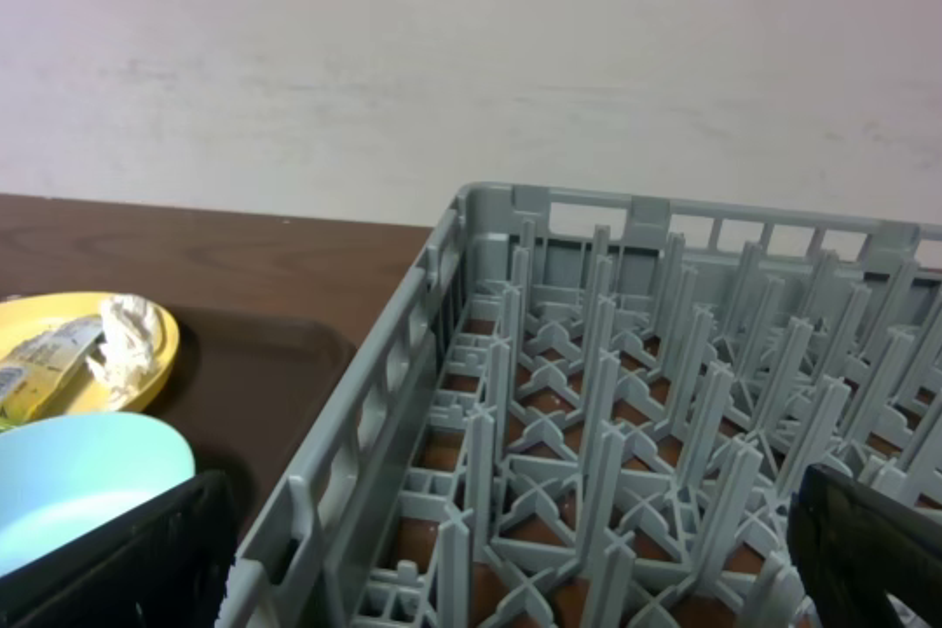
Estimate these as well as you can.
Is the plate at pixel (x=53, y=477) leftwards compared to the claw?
Yes

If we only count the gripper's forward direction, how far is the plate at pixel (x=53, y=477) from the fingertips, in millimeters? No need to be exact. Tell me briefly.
About 134 mm along the axis.

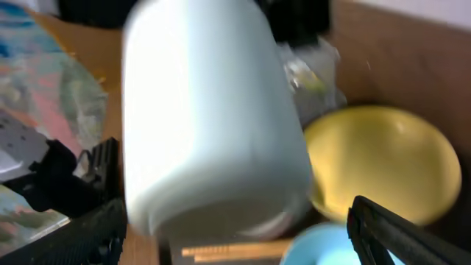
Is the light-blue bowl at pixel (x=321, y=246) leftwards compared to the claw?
No

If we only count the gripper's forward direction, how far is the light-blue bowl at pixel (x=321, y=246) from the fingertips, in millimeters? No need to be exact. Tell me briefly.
About 106 mm along the axis.

